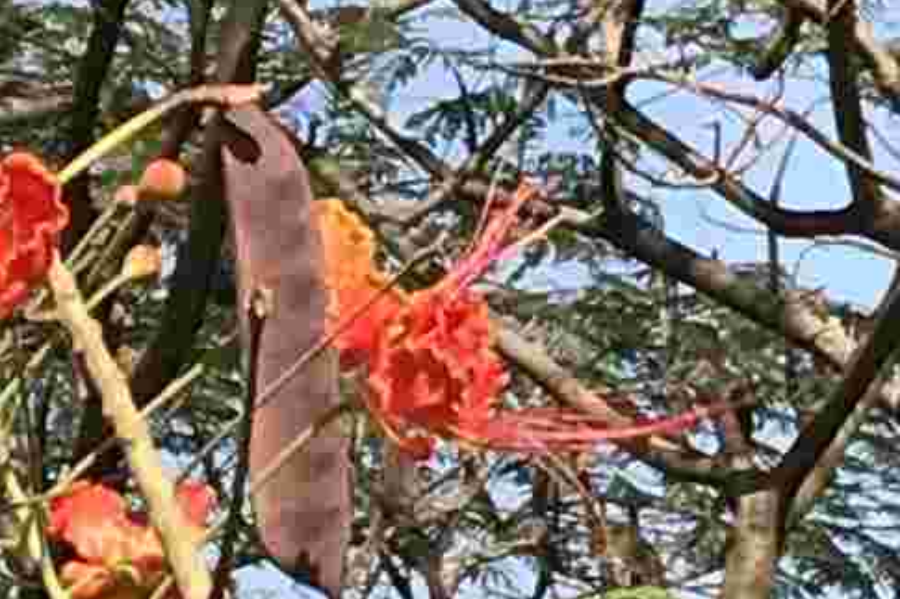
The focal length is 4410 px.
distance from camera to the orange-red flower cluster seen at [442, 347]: 36.9 inches
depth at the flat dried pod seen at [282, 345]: 35.2 inches
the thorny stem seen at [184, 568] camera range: 35.1 inches
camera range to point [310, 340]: 35.1 inches
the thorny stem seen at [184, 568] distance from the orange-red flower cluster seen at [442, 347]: 3.4 inches
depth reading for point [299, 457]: 35.1 inches
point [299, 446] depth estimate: 34.7 inches
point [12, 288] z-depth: 35.1 inches
